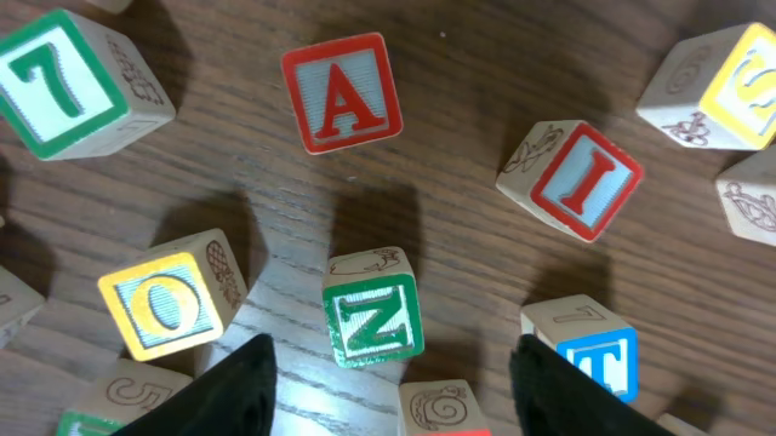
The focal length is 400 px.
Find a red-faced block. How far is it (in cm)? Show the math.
Position in the image: (337, 76)
Endpoints: (330, 41), (354, 145)
Size in pixels = √((354 - 330)² + (145 - 41)²) = 107 px
Real size ≈ 2.9 cm
Depth = focal length × real size / size in pixels = 400 × 2.9 / 107 = 10.8 cm
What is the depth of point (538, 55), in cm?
14.4
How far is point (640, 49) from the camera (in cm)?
14.8
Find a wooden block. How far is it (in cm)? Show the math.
Position in the image: (87, 103)
Endpoints: (11, 123), (136, 50)
Size in pixels = √((136 - 11)² + (123 - 50)²) = 145 px
Real size ≈ 4.0 cm
Depth = focal length × real size / size in pixels = 400 × 4.0 / 145 = 11.0 cm
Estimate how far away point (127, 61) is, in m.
0.12
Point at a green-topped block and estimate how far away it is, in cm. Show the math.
Position in the image: (370, 290)
Endpoints: (326, 314), (417, 299)
Size in pixels = √((417 - 326)² + (314 - 299)²) = 92 px
Real size ≈ 2.9 cm
Depth = focal length × real size / size in pixels = 400 × 2.9 / 92 = 12.6 cm
